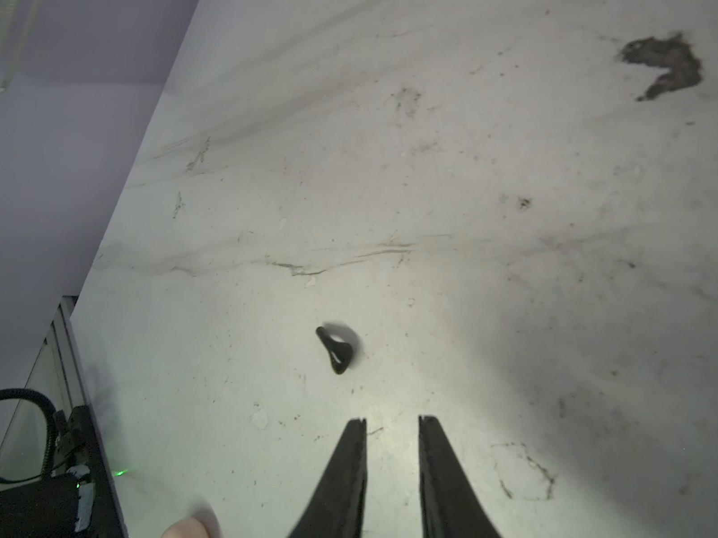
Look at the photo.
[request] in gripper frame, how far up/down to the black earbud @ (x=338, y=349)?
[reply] Down: 0.03 metres.
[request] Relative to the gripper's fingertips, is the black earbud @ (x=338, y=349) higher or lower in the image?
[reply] Higher.
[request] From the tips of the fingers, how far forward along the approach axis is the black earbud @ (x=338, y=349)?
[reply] 0.07 metres.
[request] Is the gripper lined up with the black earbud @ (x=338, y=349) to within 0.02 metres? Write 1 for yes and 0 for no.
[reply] 0
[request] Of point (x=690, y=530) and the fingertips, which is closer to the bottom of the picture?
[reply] Point (x=690, y=530).
